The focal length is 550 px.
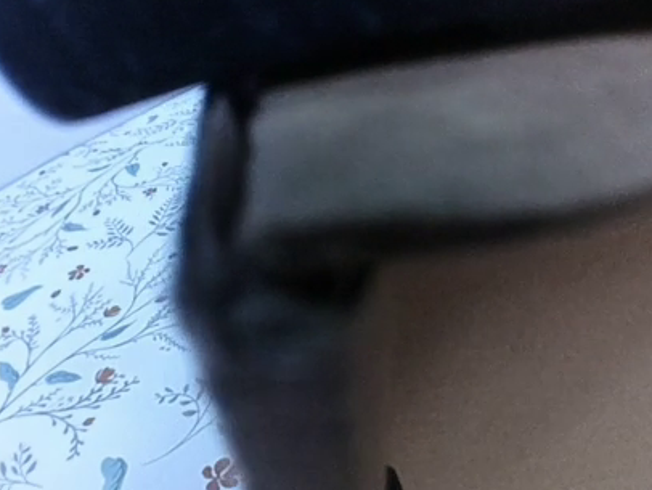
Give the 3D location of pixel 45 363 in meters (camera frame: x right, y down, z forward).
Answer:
(-0.156, 0.068, 0.275)

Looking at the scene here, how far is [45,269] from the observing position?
355 millimetres

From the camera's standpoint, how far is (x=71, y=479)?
0.689 ft

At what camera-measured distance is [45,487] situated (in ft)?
0.679

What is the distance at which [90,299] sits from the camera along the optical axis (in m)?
0.320

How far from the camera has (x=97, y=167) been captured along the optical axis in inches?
19.36

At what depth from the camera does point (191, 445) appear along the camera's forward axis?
22.2cm

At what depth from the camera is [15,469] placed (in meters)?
0.215

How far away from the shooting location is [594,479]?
0.573 feet

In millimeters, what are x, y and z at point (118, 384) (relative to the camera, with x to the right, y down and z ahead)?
(-104, 71, 257)

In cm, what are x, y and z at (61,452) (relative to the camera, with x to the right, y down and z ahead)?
(-12.3, 9.7, 22.3)

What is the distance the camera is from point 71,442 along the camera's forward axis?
0.746ft
